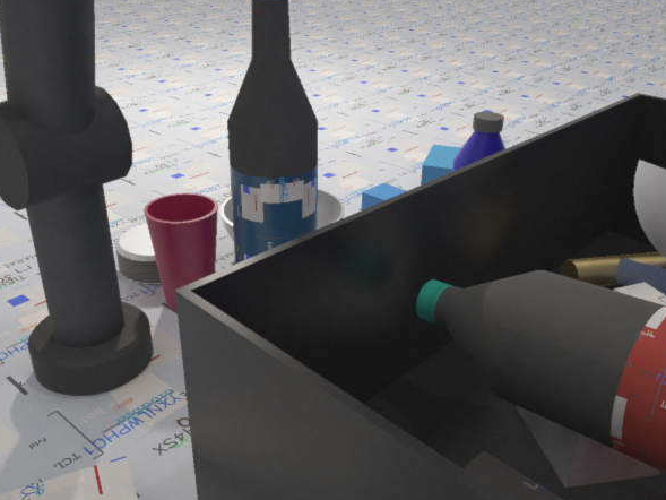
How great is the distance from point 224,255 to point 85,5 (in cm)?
36.6

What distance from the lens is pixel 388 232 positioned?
45.9cm

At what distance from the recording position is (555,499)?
1.171ft

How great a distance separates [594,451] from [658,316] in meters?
0.125

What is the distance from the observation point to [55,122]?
43.2 cm

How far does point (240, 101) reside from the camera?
20.85 inches

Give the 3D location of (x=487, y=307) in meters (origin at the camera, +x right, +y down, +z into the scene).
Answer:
(0.097, 0.036, 0.412)

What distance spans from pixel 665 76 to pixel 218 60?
1055 millimetres

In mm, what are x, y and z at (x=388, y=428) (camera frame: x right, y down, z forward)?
(22, 70, 259)

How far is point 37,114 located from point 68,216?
0.076 m

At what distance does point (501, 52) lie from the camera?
68.42 inches

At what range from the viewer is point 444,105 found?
50.33 inches

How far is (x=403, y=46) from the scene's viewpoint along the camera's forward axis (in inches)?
69.90

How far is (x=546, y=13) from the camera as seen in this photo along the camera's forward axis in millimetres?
2375

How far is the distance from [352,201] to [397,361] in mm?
368

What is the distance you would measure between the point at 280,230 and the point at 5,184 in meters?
0.212

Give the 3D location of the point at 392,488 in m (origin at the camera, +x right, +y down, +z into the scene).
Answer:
(0.024, 0.096, 0.266)

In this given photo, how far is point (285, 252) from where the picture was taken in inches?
15.32
